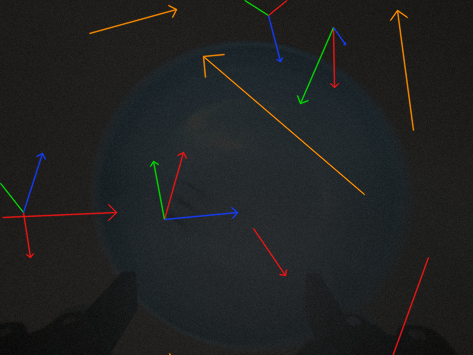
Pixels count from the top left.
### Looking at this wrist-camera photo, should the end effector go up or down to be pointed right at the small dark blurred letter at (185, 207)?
up

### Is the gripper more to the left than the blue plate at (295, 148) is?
Yes

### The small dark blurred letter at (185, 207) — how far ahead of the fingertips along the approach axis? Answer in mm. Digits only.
43

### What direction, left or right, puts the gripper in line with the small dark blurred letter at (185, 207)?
left

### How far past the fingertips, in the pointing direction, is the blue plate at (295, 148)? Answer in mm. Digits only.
42

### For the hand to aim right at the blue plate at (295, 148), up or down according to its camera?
up

